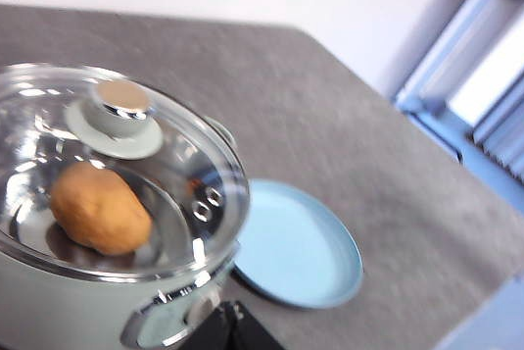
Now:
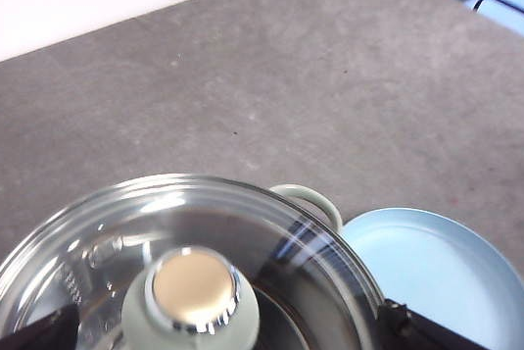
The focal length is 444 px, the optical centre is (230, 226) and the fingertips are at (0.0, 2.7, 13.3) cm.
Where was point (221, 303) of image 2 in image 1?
[136, 110]
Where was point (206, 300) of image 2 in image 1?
[127, 106]
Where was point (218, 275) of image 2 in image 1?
[139, 98]
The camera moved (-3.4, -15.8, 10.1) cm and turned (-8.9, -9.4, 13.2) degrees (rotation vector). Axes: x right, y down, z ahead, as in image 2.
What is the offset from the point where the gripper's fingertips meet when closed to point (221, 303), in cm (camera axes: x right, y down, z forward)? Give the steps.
In image 1: (136, 110)
Lens distortion: small
Without the rotation = (136, 110) rotated by (8.9, 9.4, -13.2) degrees = (174, 55)
Shift in y = 55 − 303 = -248 px
Pixels from centre = 55 − 226 = -171 px
Depth = (focal length × move down − pixels from centre × move ahead) ÷ shift = (444 × (-15.8) − (-171) × 10.1) ÷ (-248) = (-7015.2 − (-1727.1)) ÷ (-248) = -5288.1 ÷ (-248) = 21.3 cm
Right of the camera = (x − centre x) × depth ÷ focal length = (221 − 230) × 21.3 ÷ 444 = -0.4 cm
Down from the camera = (y − centre y) × depth ÷ focal length = (303 − 226) × 21.3 ÷ 444 = 3.7 cm
Offset = (right, down, depth) − fingertips = (-0.4, 3.7, 21.3) − (0.0, 2.7, 13.3) = (-0.4, 1.0, 8.0) cm
Between the fingers? no
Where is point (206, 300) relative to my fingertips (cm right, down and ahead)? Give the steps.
In image 1: (127, 106)
Lens distortion: small
Without the rotation = (127, 106) rotated by (8.9, 9.4, -13.2) degrees = (165, 53)
Shift in y = 53 − 300 = -247 px
Pixels from centre = 53 − 226 = -173 px
Depth = (focal length × move down − pixels from centre × move ahead) ÷ shift = (444 × (-15.8) − (-173) × 10.1) ÷ (-247) = (-7015.2 − (-1747.3)) ÷ (-247) = -5267.9 ÷ (-247) = 21.3 cm
Right of the camera = (x − centre x) × depth ÷ focal length = (206 − 230) × 21.3 ÷ 444 = -1.2 cm
Down from the camera = (y − centre y) × depth ÷ focal length = (300 − 226) × 21.3 ÷ 444 = 3.6 cm
Offset = (right, down, depth) − fingertips = (-1.2, 3.6, 21.3) − (0.0, 2.7, 13.3) = (-1.2, 0.9, 8.0) cm
Between the fingers? no
